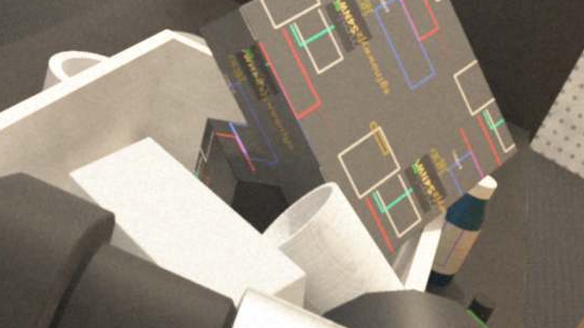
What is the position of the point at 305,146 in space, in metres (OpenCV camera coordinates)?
(0.009, -0.012, 0.577)

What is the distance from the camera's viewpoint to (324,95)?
1.915 feet

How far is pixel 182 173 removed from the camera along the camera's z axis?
21.10 inches

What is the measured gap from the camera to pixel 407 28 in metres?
0.634

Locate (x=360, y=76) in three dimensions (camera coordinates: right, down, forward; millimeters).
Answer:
(48, -62, 604)

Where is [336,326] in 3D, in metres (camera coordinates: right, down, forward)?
(0.014, 0.053, 0.274)

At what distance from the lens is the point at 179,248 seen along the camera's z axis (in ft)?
1.591

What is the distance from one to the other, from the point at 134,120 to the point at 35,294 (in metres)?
0.568

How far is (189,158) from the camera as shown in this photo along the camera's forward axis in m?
0.828

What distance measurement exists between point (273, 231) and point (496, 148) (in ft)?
0.701

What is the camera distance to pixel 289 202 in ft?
2.056

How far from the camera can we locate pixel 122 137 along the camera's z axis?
77.6cm

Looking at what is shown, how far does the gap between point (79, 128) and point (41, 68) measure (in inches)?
11.21

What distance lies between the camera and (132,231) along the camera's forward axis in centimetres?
49.3

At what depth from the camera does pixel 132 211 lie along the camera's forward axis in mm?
506
